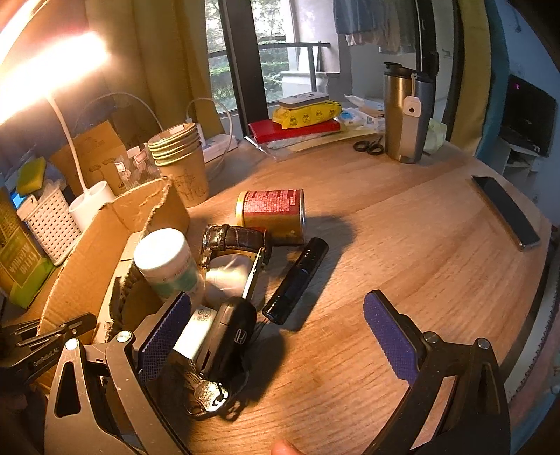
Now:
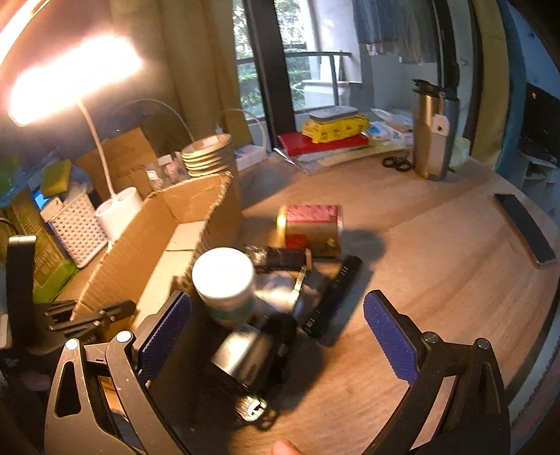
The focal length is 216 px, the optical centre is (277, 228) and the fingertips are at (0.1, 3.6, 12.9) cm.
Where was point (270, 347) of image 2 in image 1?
[227, 334]
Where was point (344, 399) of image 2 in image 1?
[311, 390]
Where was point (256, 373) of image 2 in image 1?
[211, 362]
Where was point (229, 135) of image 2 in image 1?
[195, 124]
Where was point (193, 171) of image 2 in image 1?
[159, 160]
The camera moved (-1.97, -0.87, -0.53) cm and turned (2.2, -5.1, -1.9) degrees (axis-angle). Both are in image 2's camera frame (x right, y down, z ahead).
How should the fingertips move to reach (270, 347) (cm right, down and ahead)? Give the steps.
Same point in image 1: (227, 334)
Lens distortion: too large to triangulate
Estimated depth ≈ 13.3 cm
Right of the camera ≈ -0.4 cm
Down from the camera ≈ 8.2 cm
From the fingertips = (right, down, depth) − fingertips = (-0.4, 8.2, 13.3) − (0.1, 3.6, 12.9) = (-0.5, 4.6, 0.4) cm
Would closing now pinch that exact spot? no
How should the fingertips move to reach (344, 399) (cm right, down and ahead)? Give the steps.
Same point in image 1: (311, 390)
Lens distortion: too large to triangulate
Estimated depth ≈ 11.9 cm
Right of the camera ≈ 5.1 cm
Down from the camera ≈ 12.9 cm
From the fingertips = (right, down, depth) − fingertips = (5.1, 12.9, 11.9) − (0.1, 3.6, 12.9) = (5.0, 9.3, -1.0) cm
Would closing now pinch that exact spot? no
